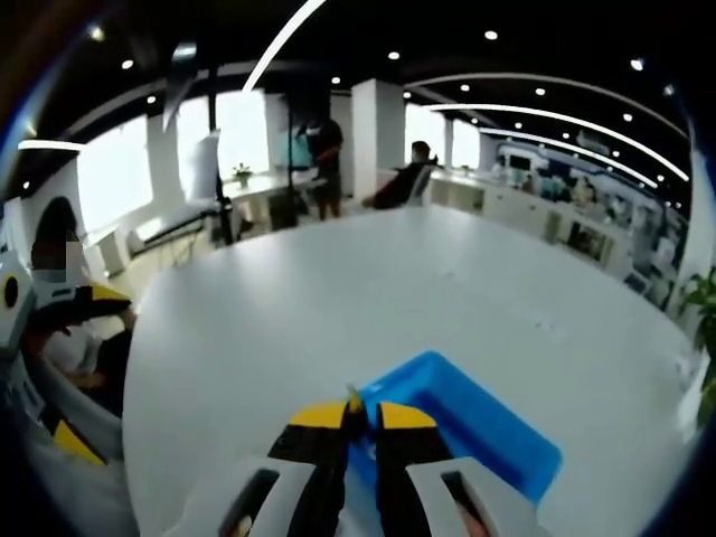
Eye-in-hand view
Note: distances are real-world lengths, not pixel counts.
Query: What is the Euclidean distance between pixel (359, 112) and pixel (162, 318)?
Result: 3.55 m
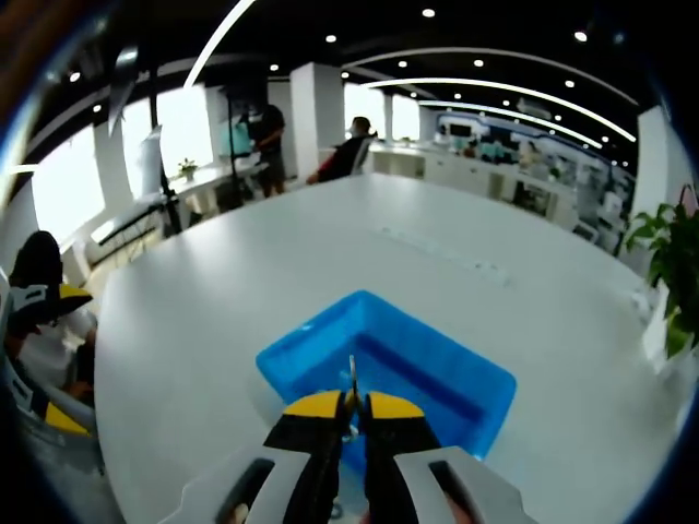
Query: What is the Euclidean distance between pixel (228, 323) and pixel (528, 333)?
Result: 0.38 m
